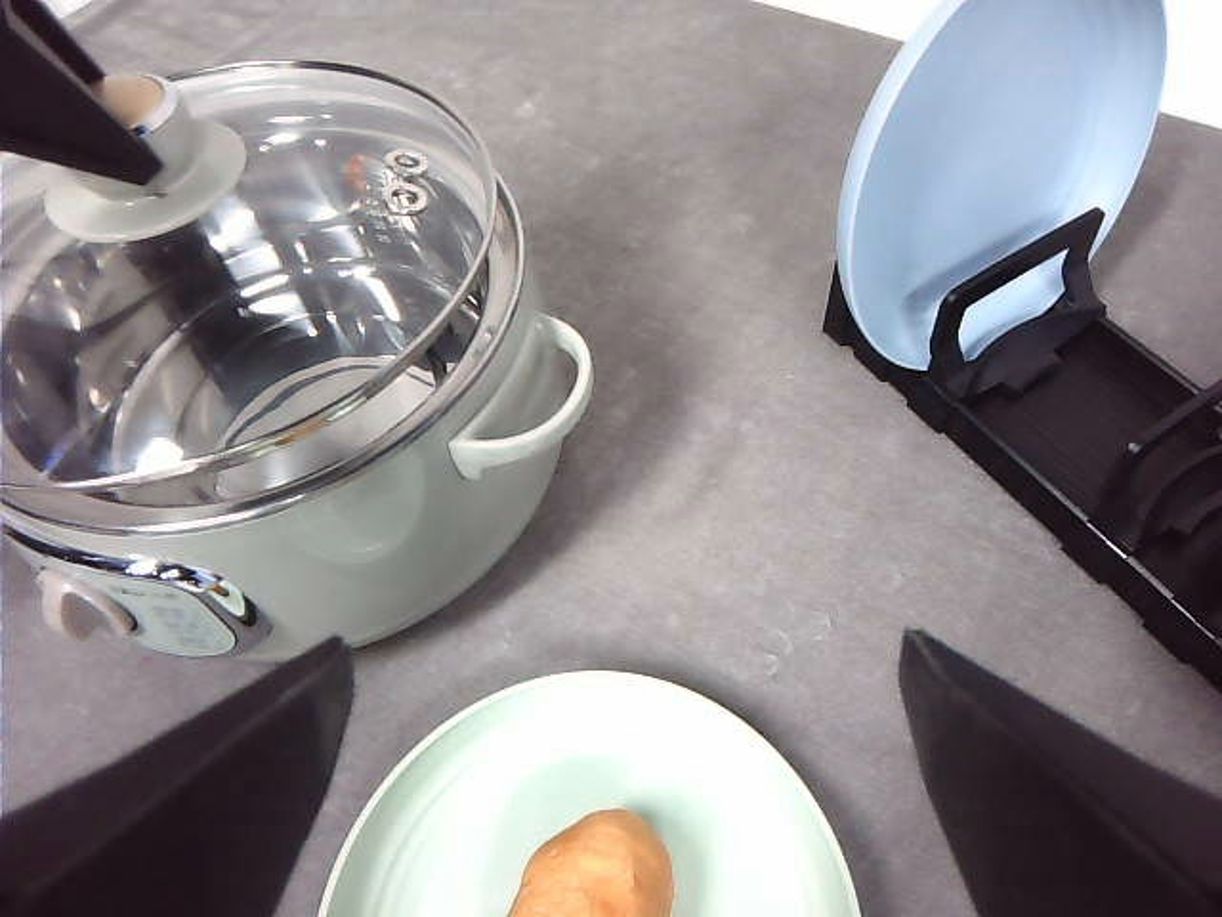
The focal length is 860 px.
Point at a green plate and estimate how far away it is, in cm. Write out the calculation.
Pixel: (554, 749)
Edge pixels: (375, 793), (810, 793)
Size in pixels = 810 − 375 = 435 px
Actual size ≈ 17.0 cm
Depth = focal length × actual size ÷ size in pixels = 860 × 17.0 ÷ 435 = 33.6 cm
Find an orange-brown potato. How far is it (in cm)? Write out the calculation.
Pixel: (604, 868)
Edge pixels: (527, 863), (669, 863)
Size in pixels = 669 − 527 = 142 px
Actual size ≈ 5.1 cm
Depth = focal length × actual size ÷ size in pixels = 860 × 5.1 ÷ 142 = 30.9 cm
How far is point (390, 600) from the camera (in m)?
0.36
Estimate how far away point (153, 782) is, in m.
0.08
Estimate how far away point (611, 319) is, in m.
0.52
